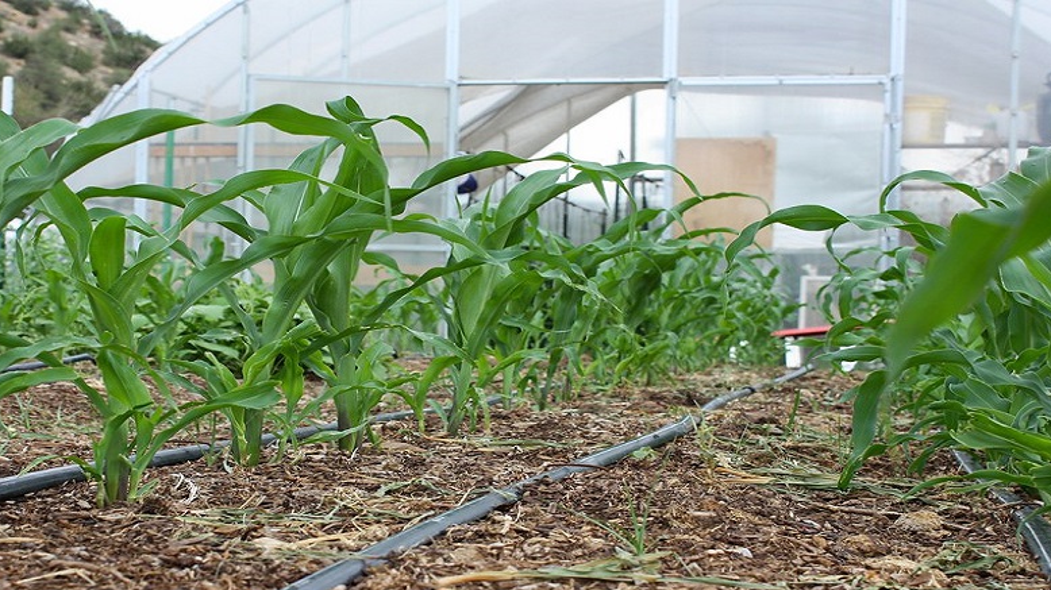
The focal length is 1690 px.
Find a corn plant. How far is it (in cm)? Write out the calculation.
Location: (315, 262)
Opposite edges: (258, 461), (349, 99)
Span in the image = √((349 - 258)² + (461 - 99)²) = 373 px
Physical span ≈ 42.2 cm
Distance from the camera = focal length · physical span / span in the image = 1690 · 42.2 / 373 = 191.2 cm
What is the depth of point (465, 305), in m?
2.229
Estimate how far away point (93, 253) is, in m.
1.724
